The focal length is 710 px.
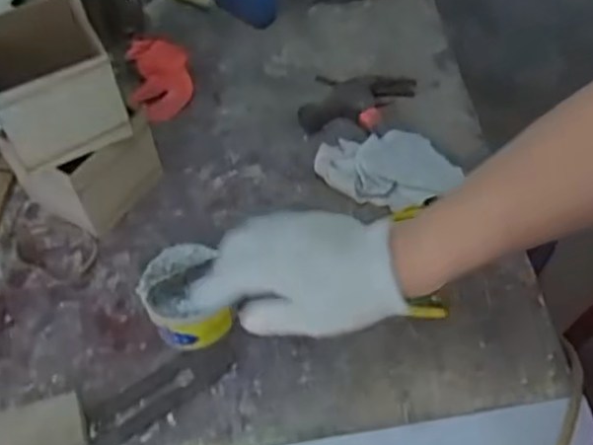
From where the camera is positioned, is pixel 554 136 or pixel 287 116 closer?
pixel 554 136

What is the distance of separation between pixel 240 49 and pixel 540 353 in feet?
1.583

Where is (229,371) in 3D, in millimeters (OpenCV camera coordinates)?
(-58, 131, 636)

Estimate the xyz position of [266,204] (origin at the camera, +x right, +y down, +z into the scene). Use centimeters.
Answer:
(-2.9, -1.9, 72.8)

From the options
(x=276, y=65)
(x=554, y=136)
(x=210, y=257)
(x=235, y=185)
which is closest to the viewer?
(x=554, y=136)

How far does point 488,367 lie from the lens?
0.619 meters

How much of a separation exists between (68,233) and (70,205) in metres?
0.029

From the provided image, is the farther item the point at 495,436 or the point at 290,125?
the point at 290,125

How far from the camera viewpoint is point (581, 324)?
1099 mm

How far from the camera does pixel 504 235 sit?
450mm

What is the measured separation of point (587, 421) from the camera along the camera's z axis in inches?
22.46

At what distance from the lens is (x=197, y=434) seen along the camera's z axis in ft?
1.988

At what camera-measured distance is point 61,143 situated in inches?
24.90

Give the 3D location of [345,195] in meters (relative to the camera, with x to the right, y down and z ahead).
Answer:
(0.052, -0.028, 0.722)

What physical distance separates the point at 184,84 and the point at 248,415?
0.388 metres

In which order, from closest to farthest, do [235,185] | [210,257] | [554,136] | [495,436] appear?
1. [554,136]
2. [495,436]
3. [210,257]
4. [235,185]

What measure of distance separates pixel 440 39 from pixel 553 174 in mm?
454

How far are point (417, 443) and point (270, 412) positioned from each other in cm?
12.7

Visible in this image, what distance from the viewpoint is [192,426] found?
0.610m

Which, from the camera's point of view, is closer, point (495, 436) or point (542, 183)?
point (542, 183)

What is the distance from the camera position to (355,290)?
0.492 meters

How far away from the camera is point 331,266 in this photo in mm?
490

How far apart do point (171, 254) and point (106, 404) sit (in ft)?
0.457
